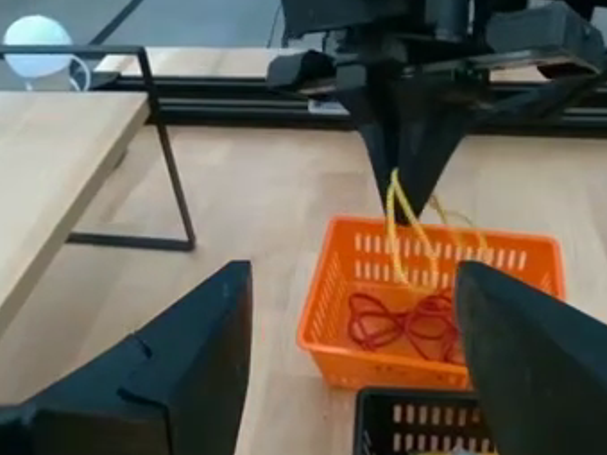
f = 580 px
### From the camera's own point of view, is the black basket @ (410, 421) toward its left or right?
Right

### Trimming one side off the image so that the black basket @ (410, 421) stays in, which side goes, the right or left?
Left

